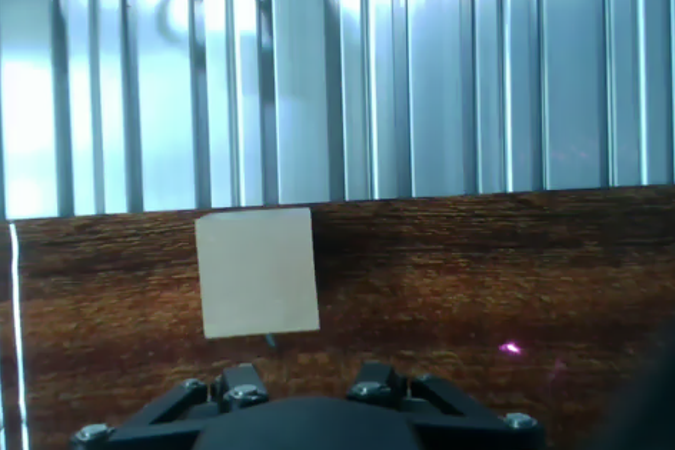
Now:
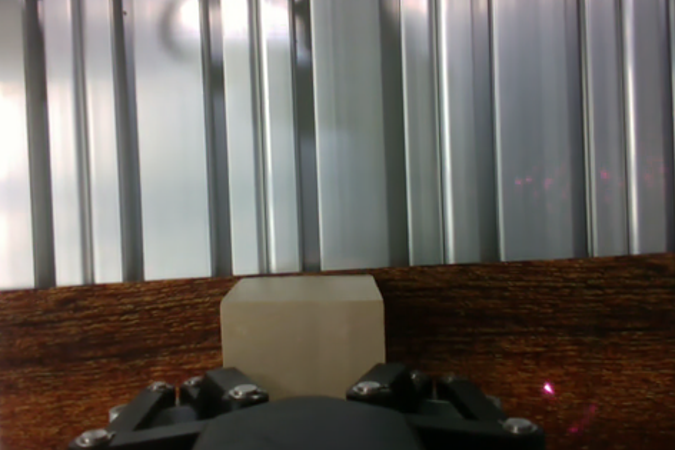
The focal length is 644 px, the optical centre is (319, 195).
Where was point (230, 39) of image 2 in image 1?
[211, 27]
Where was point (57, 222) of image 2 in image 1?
[76, 166]
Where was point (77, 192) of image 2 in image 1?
[92, 143]
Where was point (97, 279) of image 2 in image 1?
[107, 211]
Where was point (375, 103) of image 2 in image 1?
[320, 79]
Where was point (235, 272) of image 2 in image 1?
[213, 206]
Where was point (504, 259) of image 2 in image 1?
[415, 196]
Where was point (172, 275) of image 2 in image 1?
[165, 208]
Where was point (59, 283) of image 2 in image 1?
[77, 214]
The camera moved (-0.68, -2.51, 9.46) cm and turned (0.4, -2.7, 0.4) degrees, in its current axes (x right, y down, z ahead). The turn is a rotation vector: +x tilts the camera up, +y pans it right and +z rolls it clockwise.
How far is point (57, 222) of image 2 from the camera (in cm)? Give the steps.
Match in image 1: (76, 166)
Lens distortion: small
Without the rotation = (76, 166) rotated by (-0.4, 2.7, -0.4) degrees = (110, 173)
Shift in x = 110 - 57 = 53 px
Pixels from centre = 110 - 319 = -209 px
Depth = (focal length * move right - pixels from centre * move ahead) / shift = (644 * (-0.68) - (-209) * 9.46) / 53 = (-437.92 - (-1977.14)) / 53 = 1539.22 / 53 = 29.0 cm
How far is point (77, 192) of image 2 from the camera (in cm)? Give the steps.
Match in image 1: (92, 143)
Lens distortion: small
Without the rotation = (92, 143) rotated by (-0.4, 2.7, -0.4) degrees = (125, 150)
Shift in x = 125 - 77 = 48 px
Pixels from centre = 125 - 319 = -194 px
Depth = (focal length * move right - pixels from centre * move ahead) / shift = (644 * (-0.68) - (-194) * 9.46) / 48 = (-437.92 - (-1835.24)) / 48 = 1397.32 / 48 = 29.1 cm
